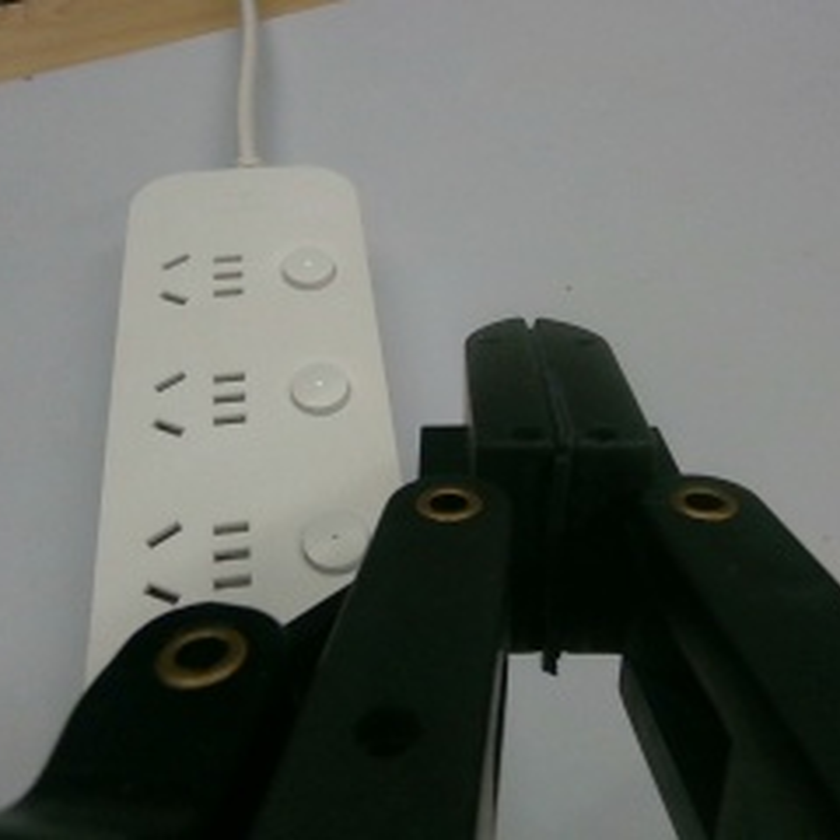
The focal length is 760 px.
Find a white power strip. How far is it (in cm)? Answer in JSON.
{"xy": [250, 456], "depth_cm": 18.2}
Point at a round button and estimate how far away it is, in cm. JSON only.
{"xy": [309, 267], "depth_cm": 21.7}
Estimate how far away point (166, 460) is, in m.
0.180
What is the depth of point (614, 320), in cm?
26.0
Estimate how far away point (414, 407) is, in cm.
23.3
